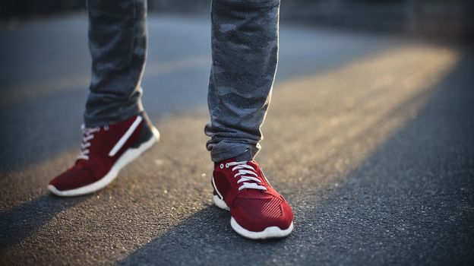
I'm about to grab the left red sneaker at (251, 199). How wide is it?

Roughly 0.1m.

